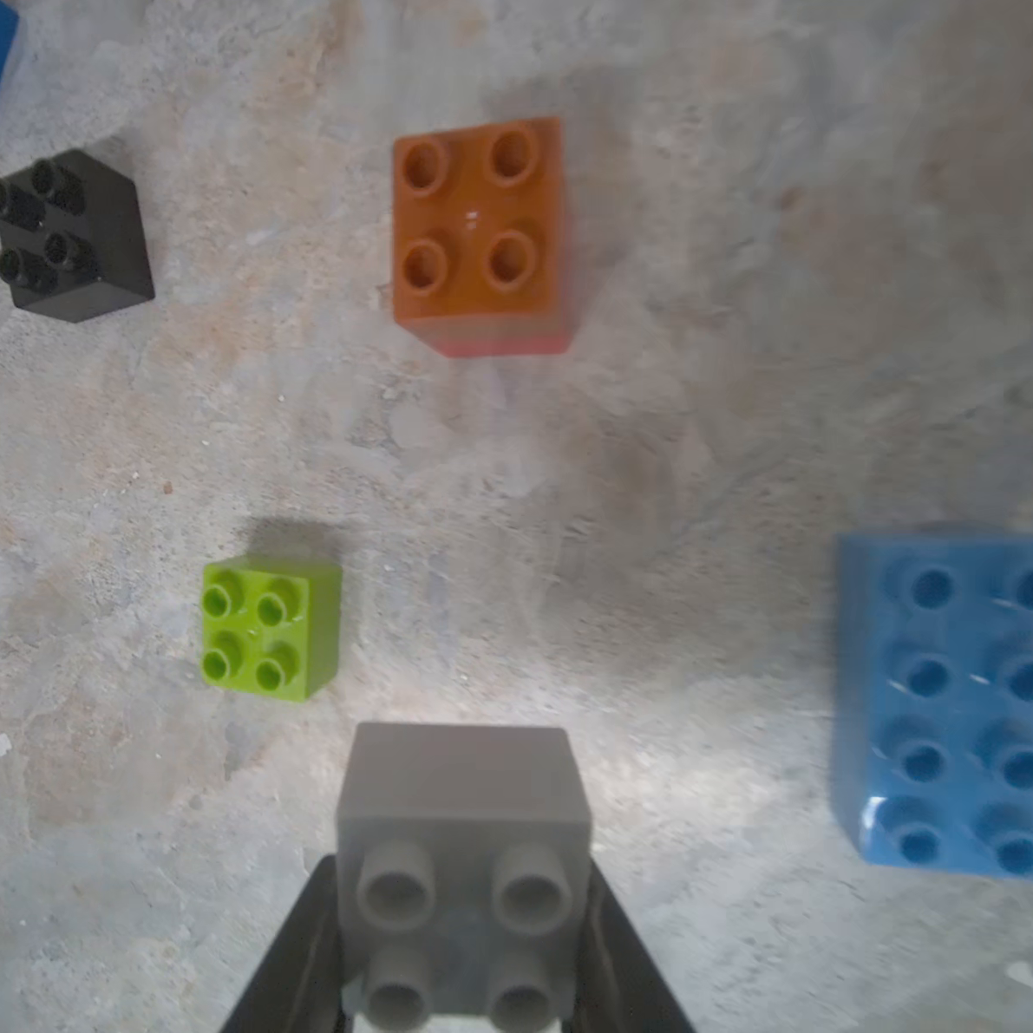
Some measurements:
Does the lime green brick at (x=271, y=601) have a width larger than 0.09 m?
No.
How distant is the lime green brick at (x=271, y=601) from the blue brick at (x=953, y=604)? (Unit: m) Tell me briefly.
Somewhere around 0.151 m.
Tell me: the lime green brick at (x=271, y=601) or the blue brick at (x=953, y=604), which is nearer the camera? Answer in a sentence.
It's the blue brick.
